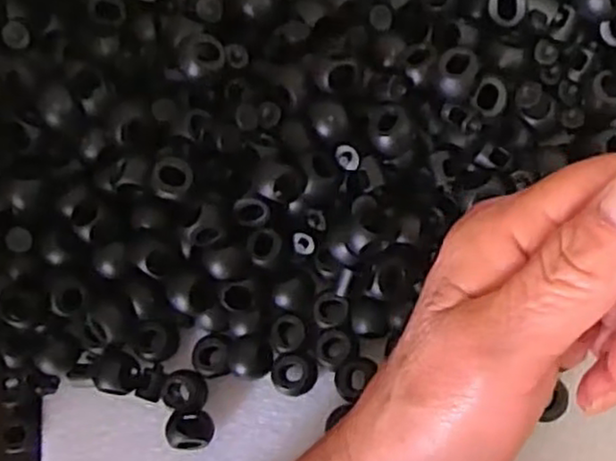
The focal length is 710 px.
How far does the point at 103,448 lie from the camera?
29.2 cm

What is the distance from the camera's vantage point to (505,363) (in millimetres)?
158

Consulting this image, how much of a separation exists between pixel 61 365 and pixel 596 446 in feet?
0.70

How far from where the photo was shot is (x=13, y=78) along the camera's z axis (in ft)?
0.92

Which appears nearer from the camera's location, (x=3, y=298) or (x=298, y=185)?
(x=298, y=185)

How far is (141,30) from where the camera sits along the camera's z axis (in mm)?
306

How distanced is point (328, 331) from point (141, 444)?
0.09m

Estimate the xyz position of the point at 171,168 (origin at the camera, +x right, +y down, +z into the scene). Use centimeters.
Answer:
(-4.6, -2.0, 26.4)

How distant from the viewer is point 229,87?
0.28 meters

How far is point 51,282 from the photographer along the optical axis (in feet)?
0.96

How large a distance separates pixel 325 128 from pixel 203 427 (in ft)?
0.41

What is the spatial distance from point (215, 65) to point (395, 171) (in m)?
0.08

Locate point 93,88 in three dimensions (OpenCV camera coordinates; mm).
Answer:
(-77, -50, 285)

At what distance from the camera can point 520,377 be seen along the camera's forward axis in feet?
0.52

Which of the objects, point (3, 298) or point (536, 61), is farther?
point (3, 298)

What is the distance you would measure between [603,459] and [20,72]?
0.847 ft

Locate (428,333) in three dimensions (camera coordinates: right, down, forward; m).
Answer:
(0.031, 0.027, 0.177)

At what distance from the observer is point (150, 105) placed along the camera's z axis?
0.931 ft

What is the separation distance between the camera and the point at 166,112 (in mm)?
282

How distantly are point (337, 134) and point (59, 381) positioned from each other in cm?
15.2
